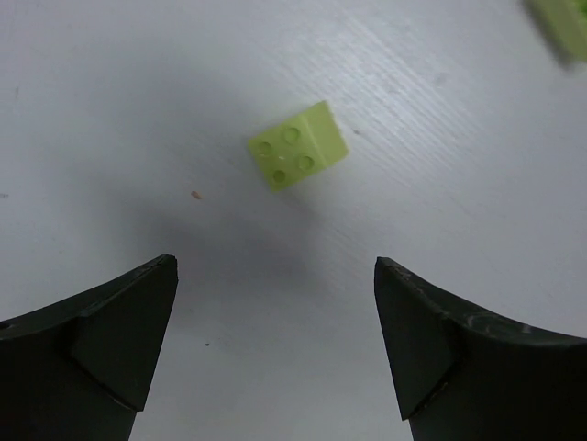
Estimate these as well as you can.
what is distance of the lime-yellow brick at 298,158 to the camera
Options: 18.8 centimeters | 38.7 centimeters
18.8 centimeters
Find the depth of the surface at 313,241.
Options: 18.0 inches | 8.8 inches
8.8 inches
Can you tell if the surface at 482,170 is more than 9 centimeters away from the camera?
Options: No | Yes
Yes
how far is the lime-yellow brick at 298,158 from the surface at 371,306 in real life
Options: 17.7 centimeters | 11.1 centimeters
11.1 centimeters
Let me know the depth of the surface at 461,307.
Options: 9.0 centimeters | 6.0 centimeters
9.0 centimeters
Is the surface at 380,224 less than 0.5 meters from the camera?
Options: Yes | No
Yes
